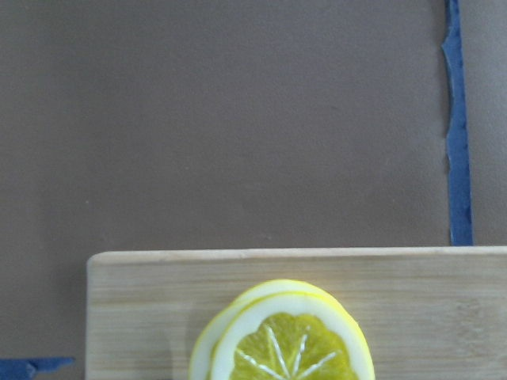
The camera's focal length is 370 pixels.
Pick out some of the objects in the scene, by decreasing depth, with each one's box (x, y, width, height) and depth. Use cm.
1. blue tape strip: [442, 0, 32, 245]; 16.7 cm
2. wooden cutting board: [86, 247, 421, 133]; 14.9 cm
3. yellow lemon slice: [188, 279, 147, 101]; 13.2 cm
4. yellow lemon slice: [210, 291, 165, 89]; 12.6 cm

